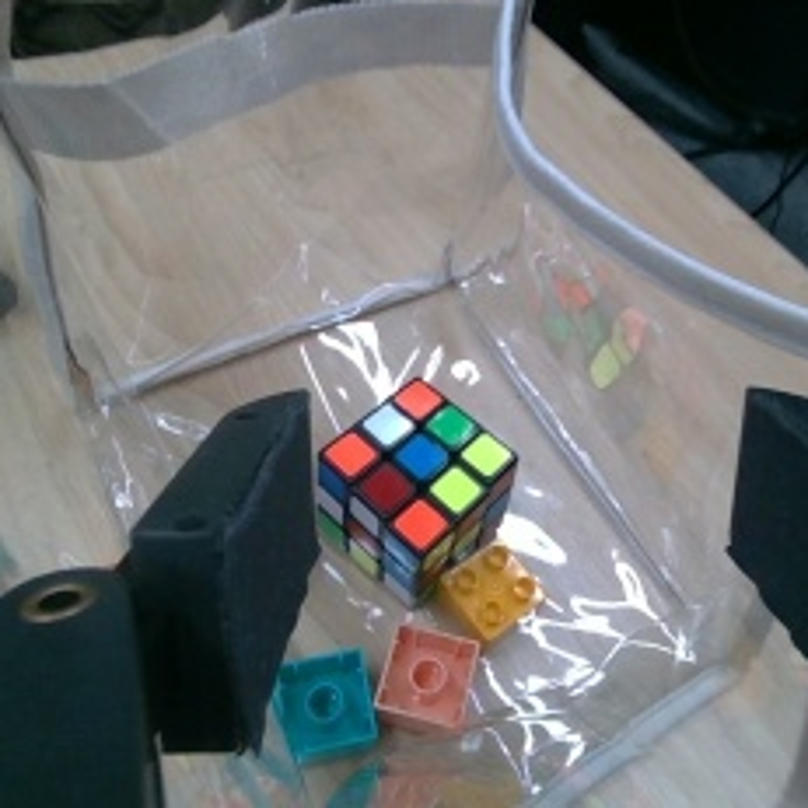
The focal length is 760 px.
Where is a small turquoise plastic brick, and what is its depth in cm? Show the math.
Location: (320, 701)
Edges: (314, 660), (335, 756)
Apparent size = √((335 − 314)² + (756 − 660)²) = 98 px
Actual size ≈ 3.2 cm
Distance = focal length × actual size / apparent size = 760 × 3.2 / 98 = 24.8 cm
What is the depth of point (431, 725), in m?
0.267
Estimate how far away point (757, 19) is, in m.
1.503
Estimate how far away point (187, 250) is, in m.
0.413
